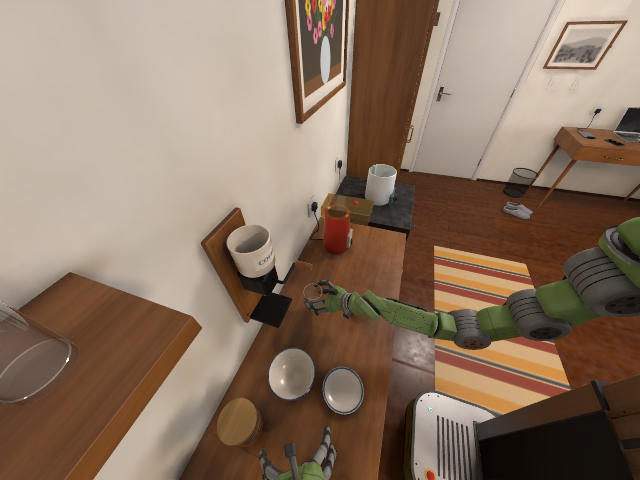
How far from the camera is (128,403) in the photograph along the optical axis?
7.91 inches

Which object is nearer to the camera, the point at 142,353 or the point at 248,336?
the point at 142,353

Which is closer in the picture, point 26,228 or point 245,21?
point 26,228

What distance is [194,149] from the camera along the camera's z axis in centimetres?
44.7

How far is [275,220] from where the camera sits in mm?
839

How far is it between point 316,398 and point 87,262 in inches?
27.58

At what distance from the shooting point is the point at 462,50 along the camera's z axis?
7.947 ft

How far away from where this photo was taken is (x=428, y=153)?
126.25 inches

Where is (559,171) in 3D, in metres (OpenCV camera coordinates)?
(2.944, -0.842, 2.840)

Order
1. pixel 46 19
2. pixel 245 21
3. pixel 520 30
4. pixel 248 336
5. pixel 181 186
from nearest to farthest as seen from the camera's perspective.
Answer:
pixel 46 19, pixel 181 186, pixel 245 21, pixel 248 336, pixel 520 30

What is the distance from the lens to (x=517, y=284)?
6.575ft

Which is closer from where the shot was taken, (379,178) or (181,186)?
(181,186)

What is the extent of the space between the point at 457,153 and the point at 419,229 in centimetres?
139.1

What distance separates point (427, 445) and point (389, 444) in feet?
0.927

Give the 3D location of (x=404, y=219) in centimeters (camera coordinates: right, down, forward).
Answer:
(49.2, -11.9, 134.5)

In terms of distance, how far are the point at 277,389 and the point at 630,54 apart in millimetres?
3872

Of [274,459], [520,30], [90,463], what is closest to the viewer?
[90,463]

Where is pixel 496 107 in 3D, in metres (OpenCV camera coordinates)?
(2.018, -1.515, 2.641)

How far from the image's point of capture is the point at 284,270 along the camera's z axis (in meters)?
1.026

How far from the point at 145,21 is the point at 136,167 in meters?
0.202

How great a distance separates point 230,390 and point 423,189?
3.114 metres

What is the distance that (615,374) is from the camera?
4.933 feet

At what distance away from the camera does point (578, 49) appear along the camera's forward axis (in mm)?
2148
